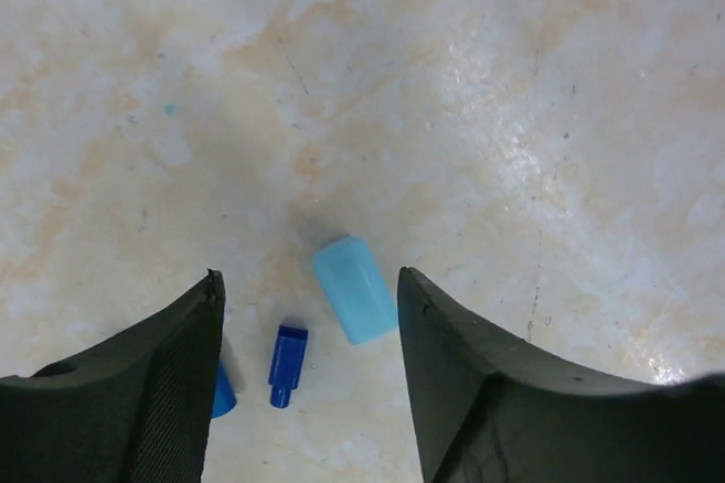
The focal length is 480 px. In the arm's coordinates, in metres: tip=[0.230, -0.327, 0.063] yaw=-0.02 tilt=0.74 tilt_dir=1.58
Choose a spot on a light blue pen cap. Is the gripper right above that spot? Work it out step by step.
Light blue pen cap: at (347, 272)
Spot straight below the gripper: (317, 255)
Error right in the image ≈ 0.011 m
Error up in the image ≈ -0.006 m
Image right, in the arm's axes = (cos(yaw), sin(yaw)) = (cos(-0.02), sin(-0.02)) = (1.000, -0.020)
Image up, in the arm's axes = (-sin(yaw), cos(yaw)) = (0.020, 1.000)
Move = error right · image right + error up · image up = 0.011 · (1.000, -0.020) + (-0.006) · (0.020, 1.000) = (0.011, -0.006) m
Goal = tip + move = (0.230, -0.327) + (0.011, -0.006) = (0.241, -0.333) m
Distance to move = √(0.011² + (-0.006)²) = 0.013 m
Lined up (within 0.02 m)? 0.013 < 0.02, so yes
